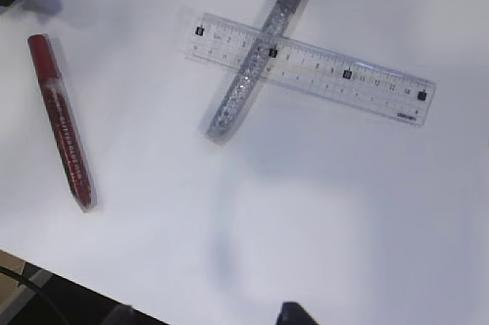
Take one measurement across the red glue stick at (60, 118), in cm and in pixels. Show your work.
Real size: about 13.1 cm
Endpoints: (36, 34), (87, 210)
Apparent size = sqrt((87 - 36)^2 + (210 - 34)^2) = 183 px
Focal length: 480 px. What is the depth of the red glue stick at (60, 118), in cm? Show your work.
Depth = focal length * real size / apparent size = 480 * 13.1 / 183 = 34.4 cm
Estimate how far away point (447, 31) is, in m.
0.311
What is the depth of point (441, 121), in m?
0.314
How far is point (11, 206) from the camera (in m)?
0.370
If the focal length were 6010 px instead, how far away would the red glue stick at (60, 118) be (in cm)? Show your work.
Depth = focal length * real size / apparent size = 6010 * 13.1 / 183 = 430.2 cm
